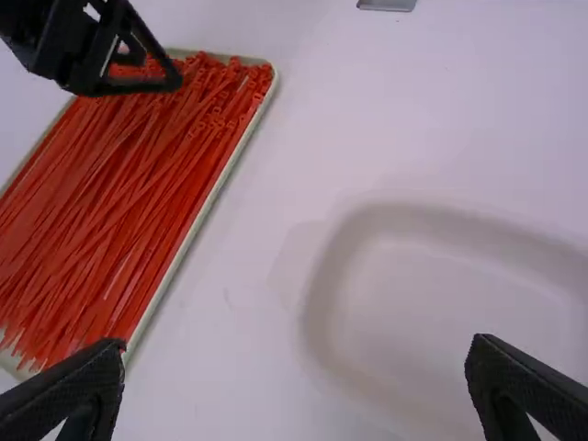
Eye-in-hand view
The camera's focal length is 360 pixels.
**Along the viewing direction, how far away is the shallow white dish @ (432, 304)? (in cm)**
25.2 centimeters

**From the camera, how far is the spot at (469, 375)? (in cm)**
9.5 centimeters

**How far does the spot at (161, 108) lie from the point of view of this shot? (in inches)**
15.0 inches

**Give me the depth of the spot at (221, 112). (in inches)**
14.4 inches

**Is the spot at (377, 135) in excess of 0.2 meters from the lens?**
Yes

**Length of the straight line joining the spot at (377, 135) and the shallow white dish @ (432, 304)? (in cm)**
15.7 centimeters

